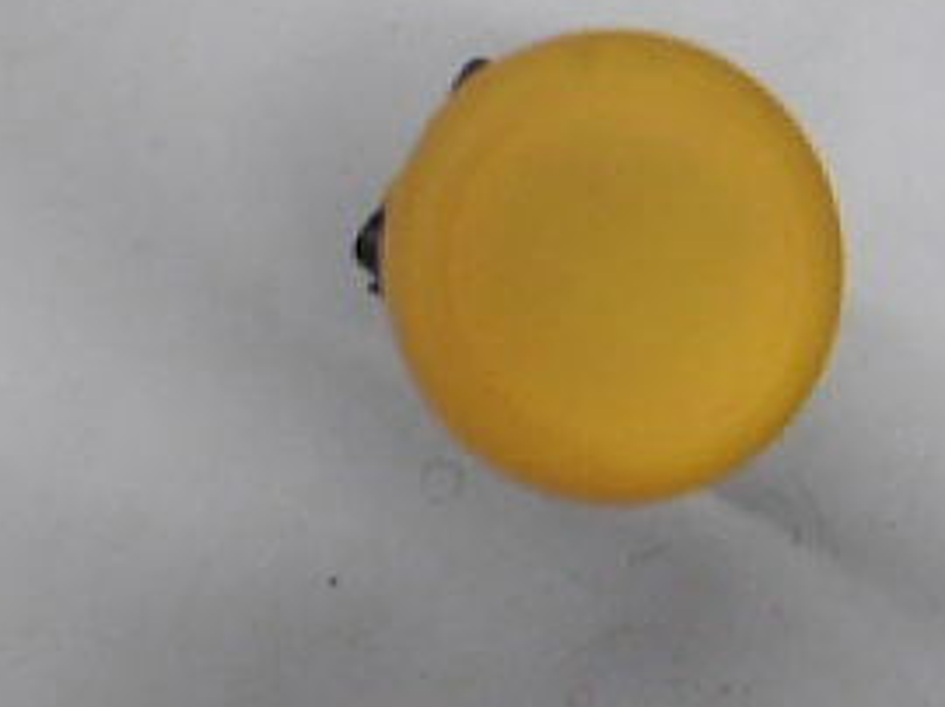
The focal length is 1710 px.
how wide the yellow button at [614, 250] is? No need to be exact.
A gripper closing on the yellow button at [614, 250] needs an opening of about 0.04m.

